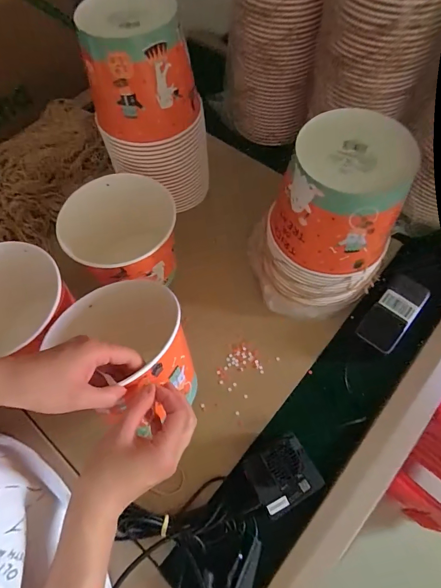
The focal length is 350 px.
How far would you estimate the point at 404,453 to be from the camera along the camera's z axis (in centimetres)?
46.5

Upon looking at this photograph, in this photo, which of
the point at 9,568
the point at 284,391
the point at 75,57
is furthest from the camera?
the point at 75,57

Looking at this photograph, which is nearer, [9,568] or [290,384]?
[9,568]

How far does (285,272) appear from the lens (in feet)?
1.624

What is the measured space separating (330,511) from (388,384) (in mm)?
184

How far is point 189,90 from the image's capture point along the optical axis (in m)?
0.487

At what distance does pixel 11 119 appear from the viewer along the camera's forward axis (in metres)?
0.858

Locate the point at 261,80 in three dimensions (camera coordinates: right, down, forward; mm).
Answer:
(74, -386, 640)

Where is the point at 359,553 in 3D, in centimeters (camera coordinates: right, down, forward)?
(49.9, 93.1, 127.2)

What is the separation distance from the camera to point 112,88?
0.458 metres

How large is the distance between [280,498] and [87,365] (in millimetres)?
280

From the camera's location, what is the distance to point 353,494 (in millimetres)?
444

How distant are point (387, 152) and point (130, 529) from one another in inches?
20.50

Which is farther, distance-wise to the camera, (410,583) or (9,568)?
(410,583)

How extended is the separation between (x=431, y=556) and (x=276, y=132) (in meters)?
1.385

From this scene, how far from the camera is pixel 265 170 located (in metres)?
0.694

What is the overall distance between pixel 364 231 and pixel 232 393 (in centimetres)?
28.1

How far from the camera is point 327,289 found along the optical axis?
0.487 m

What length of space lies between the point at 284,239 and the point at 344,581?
1.326 metres

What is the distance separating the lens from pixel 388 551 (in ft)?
4.036

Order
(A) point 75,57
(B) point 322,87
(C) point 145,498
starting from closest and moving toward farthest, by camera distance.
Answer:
(C) point 145,498 < (B) point 322,87 < (A) point 75,57

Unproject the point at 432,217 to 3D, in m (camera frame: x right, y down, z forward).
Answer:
(0.374, -0.136, 0.624)

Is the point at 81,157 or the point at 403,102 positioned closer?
the point at 403,102
